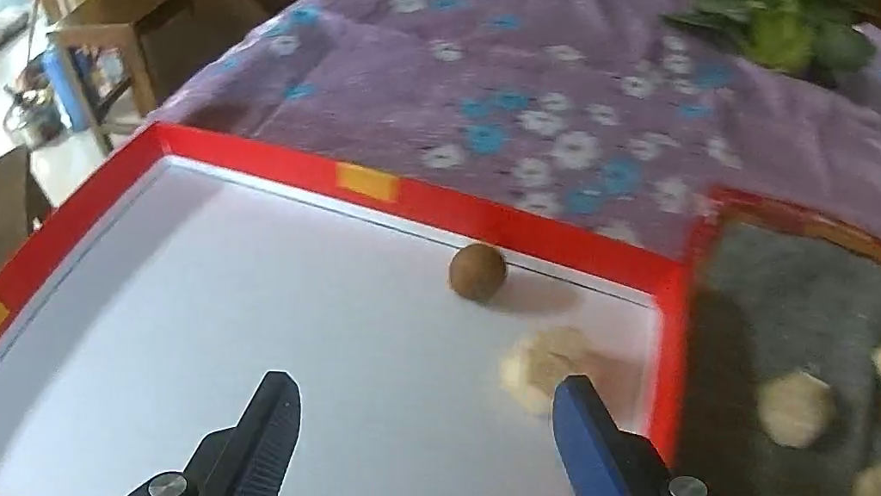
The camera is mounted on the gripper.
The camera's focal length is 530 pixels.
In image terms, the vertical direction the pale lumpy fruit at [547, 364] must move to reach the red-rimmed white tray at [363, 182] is up.
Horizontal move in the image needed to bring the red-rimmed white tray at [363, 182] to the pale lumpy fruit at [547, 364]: right.
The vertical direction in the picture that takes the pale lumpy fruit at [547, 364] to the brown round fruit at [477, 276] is up.
